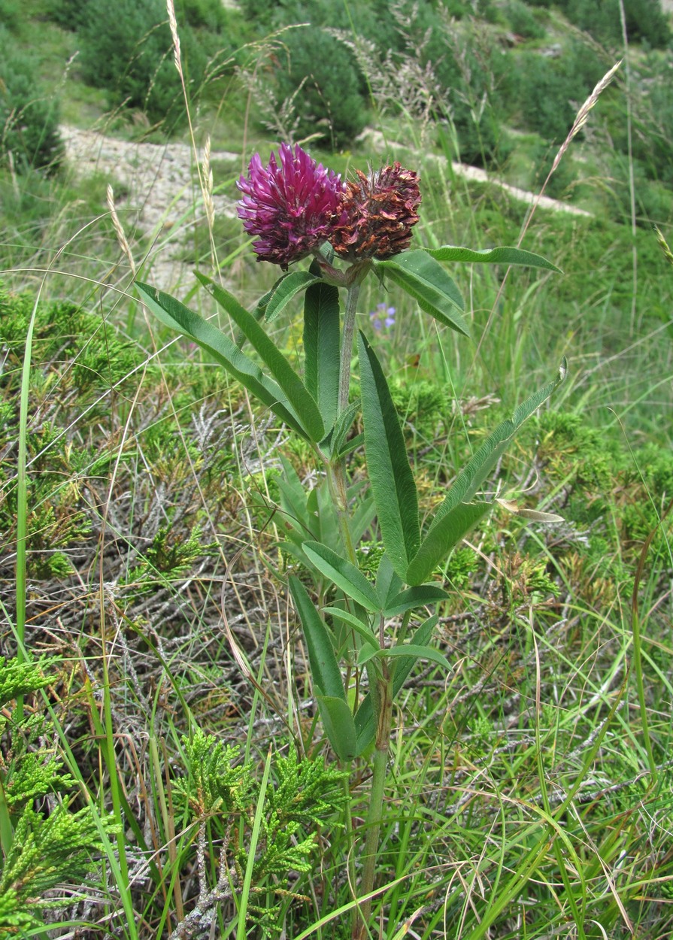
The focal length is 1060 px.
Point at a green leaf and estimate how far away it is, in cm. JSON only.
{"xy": [388, 462], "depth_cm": 29.8}
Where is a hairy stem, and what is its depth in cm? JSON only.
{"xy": [347, 347], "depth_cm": 30.4}
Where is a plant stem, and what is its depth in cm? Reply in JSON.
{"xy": [341, 407], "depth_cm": 30.3}
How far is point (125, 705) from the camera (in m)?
0.361
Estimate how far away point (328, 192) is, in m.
0.296
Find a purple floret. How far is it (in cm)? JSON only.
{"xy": [288, 205], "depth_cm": 29.6}
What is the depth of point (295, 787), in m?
0.301
